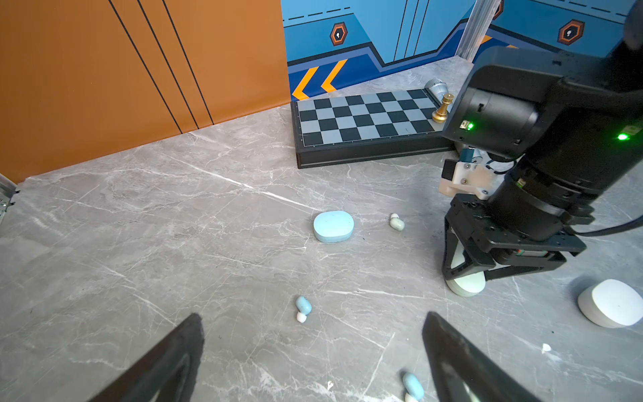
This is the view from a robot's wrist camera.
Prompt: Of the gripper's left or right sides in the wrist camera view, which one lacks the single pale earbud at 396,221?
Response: left

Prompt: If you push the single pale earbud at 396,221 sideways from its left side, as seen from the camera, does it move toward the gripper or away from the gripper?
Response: away from the gripper

